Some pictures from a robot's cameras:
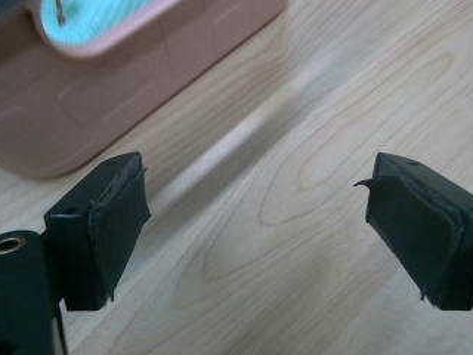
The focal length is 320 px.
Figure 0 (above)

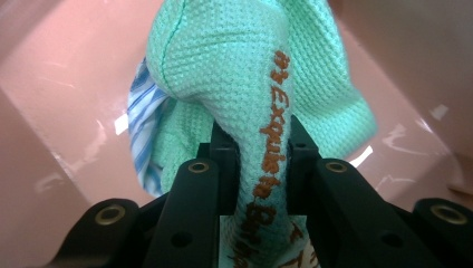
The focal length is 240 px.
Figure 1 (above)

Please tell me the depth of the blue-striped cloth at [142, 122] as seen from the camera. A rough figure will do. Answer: Approximately 12 centimetres
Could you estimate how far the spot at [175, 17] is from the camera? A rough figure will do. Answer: Approximately 9 centimetres
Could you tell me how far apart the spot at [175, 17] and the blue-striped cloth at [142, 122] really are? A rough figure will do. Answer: Approximately 5 centimetres
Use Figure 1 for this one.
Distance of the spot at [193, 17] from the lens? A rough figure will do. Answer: Approximately 9 centimetres
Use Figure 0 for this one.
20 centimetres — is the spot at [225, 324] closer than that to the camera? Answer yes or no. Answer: Yes
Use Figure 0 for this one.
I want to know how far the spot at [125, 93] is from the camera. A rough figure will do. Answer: Approximately 13 centimetres
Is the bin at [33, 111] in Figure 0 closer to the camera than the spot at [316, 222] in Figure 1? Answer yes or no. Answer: No
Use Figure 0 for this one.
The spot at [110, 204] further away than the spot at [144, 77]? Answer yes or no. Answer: No
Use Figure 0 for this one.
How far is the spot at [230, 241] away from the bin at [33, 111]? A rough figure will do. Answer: Approximately 8 centimetres
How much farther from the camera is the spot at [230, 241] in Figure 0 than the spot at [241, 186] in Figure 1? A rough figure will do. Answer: 5 centimetres
